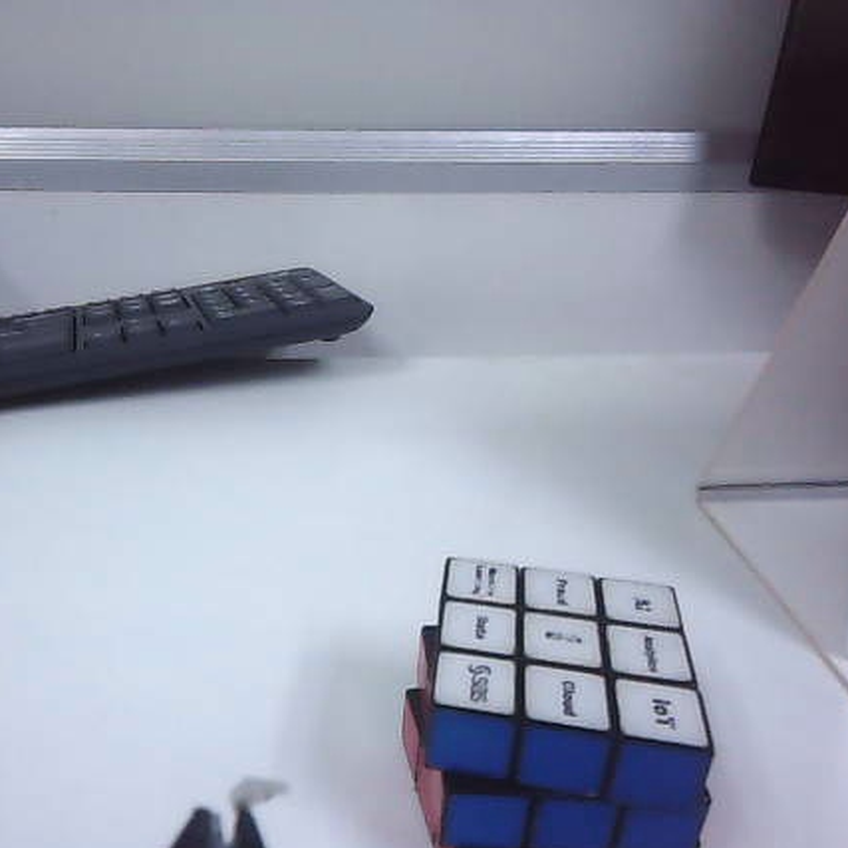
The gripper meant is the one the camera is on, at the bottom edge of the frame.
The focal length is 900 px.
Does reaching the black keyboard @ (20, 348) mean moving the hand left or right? left
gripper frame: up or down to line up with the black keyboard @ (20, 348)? down
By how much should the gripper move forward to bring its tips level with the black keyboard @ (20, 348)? ~355 millimeters
